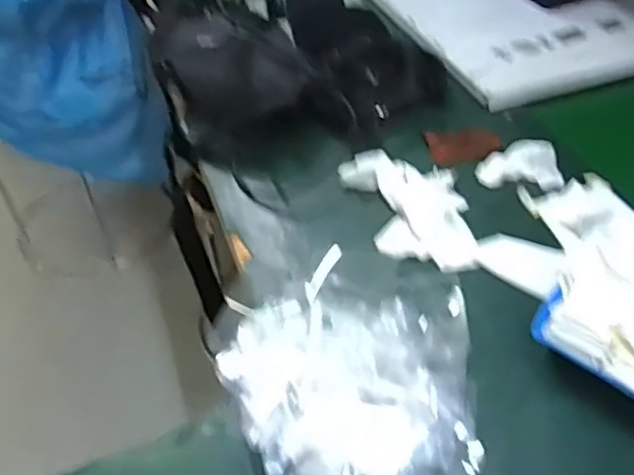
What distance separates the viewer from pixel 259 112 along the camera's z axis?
2.400 ft

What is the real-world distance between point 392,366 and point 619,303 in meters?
0.184

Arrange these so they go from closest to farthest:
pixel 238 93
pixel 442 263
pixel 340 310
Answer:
pixel 340 310 < pixel 442 263 < pixel 238 93

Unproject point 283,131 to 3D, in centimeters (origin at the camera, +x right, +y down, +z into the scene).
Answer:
(-3.4, -12.0, 72.4)

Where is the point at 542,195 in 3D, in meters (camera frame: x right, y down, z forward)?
(0.239, -0.044, 0.640)

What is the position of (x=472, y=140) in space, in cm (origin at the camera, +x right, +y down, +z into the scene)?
(17.9, -11.1, 70.5)

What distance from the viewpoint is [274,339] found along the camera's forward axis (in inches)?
20.70

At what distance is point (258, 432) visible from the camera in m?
0.484

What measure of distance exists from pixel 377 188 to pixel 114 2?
79.4cm

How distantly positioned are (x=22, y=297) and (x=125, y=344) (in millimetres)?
292

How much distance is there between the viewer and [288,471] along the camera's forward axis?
45.1 centimetres

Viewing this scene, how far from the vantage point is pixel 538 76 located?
2.574 feet

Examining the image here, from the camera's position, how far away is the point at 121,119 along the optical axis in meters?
1.351

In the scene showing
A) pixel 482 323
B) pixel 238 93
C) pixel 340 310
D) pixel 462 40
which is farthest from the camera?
pixel 462 40

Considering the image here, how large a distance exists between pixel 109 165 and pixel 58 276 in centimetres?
46.5

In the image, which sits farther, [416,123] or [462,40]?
[462,40]

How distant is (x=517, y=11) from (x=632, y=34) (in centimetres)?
17.0

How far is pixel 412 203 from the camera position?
64.3 cm

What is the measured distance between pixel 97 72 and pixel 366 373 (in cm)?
99.7

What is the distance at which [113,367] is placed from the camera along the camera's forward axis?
166.9cm

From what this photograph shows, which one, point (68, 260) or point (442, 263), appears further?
point (68, 260)

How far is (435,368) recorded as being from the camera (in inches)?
20.03

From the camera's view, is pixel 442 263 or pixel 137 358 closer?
pixel 442 263
